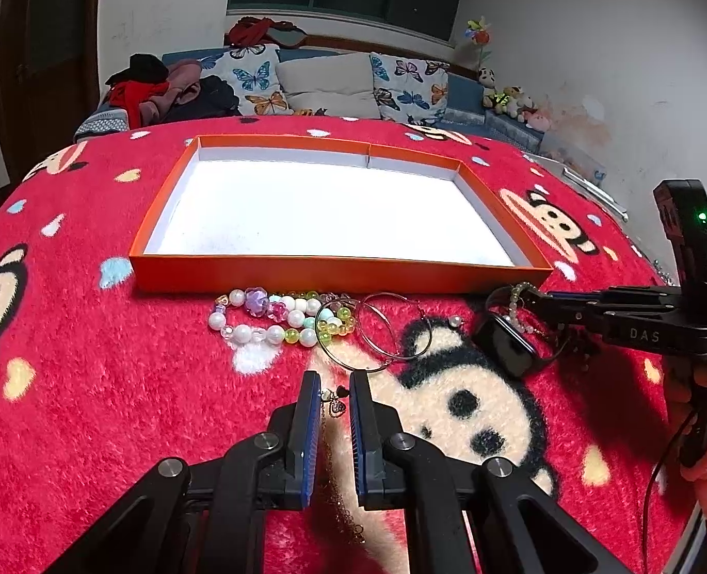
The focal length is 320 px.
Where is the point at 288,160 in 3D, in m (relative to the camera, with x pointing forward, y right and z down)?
(0.307, -0.066, -0.132)

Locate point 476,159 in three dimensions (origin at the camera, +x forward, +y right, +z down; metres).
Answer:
(0.459, 0.201, -0.208)

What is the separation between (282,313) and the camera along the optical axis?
16.9 centimetres

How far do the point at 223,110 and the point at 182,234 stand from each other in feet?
4.06

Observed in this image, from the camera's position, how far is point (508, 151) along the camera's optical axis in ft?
1.87

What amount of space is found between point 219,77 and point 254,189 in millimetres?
1517

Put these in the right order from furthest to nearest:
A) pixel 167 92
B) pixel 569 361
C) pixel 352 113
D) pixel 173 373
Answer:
pixel 352 113
pixel 167 92
pixel 569 361
pixel 173 373

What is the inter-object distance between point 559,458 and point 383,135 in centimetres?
45.3

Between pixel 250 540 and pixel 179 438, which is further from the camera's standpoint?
pixel 179 438

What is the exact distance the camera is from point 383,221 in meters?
0.26

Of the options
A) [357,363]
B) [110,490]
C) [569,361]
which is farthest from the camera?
[569,361]

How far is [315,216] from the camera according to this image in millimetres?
249

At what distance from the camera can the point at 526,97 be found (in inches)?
69.54

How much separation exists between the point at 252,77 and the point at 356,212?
5.178 ft

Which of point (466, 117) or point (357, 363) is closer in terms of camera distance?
point (357, 363)

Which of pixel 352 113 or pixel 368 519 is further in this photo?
pixel 352 113

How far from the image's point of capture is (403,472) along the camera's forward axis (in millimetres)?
68

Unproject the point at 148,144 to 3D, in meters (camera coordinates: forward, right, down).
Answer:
(0.319, -0.263, -0.189)

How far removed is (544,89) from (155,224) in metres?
2.54

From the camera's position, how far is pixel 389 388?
0.518ft

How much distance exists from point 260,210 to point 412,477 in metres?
0.23

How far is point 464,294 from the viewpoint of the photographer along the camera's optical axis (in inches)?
8.71

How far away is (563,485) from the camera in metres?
0.13
